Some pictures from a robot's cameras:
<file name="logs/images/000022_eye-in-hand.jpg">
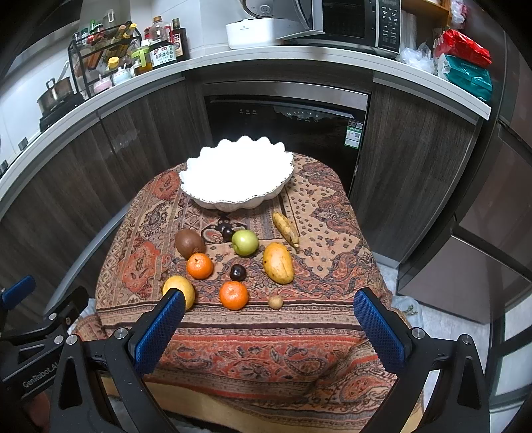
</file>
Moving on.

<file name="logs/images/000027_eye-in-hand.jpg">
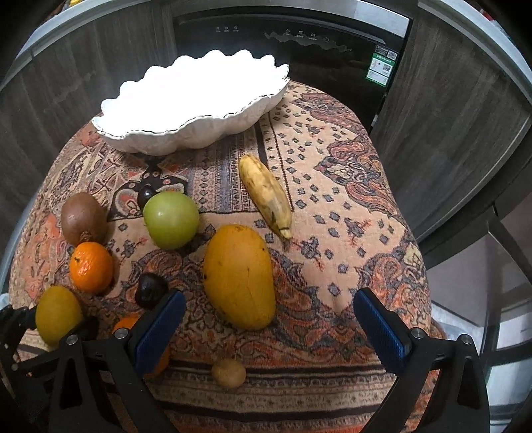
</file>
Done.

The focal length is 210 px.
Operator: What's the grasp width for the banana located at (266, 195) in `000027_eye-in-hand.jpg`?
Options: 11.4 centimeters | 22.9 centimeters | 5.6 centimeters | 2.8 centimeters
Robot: 2.8 centimeters
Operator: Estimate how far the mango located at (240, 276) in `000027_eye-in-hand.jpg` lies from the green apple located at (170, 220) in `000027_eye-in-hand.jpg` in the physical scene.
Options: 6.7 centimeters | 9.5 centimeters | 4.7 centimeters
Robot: 6.7 centimeters
